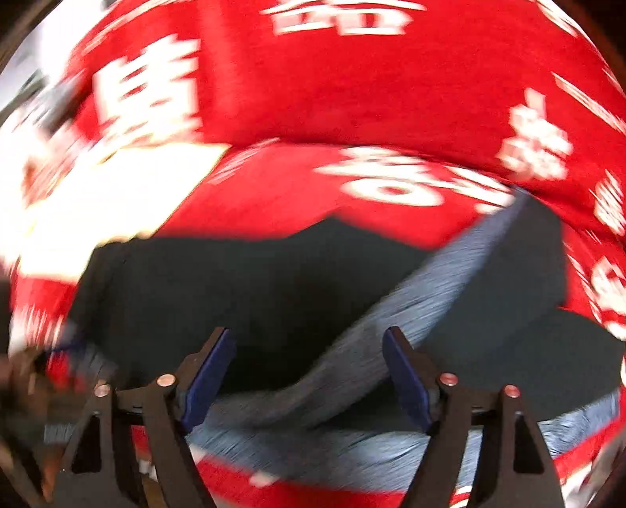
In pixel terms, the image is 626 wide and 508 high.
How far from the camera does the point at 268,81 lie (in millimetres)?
352

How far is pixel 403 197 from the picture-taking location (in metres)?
0.293

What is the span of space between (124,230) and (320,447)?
36.2cm

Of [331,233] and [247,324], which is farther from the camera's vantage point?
[331,233]

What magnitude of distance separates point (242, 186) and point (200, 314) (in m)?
0.214

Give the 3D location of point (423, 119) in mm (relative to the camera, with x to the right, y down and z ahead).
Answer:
(187, -231, 337)

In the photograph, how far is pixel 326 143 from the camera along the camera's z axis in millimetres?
430

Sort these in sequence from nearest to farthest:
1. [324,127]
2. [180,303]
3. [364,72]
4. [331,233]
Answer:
1. [180,303]
2. [331,233]
3. [364,72]
4. [324,127]

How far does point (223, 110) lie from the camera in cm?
41.3

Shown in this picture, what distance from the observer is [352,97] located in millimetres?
343

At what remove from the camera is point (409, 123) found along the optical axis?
0.351 meters

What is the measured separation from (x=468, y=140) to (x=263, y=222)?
37.8cm

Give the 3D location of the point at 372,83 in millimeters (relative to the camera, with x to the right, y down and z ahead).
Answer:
(98, -279, 319)

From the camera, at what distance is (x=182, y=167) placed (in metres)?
0.386

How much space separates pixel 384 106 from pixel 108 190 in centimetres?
54.4

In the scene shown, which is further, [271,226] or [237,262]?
[271,226]

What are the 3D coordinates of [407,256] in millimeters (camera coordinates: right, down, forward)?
(75, 1, 186)

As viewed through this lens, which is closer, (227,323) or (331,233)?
(227,323)

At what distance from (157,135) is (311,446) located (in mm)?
653

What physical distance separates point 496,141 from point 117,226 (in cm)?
65.4

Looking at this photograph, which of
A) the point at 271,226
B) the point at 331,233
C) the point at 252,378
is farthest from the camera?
the point at 271,226

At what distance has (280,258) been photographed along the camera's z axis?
0.193 meters

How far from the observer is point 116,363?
13.4 centimetres
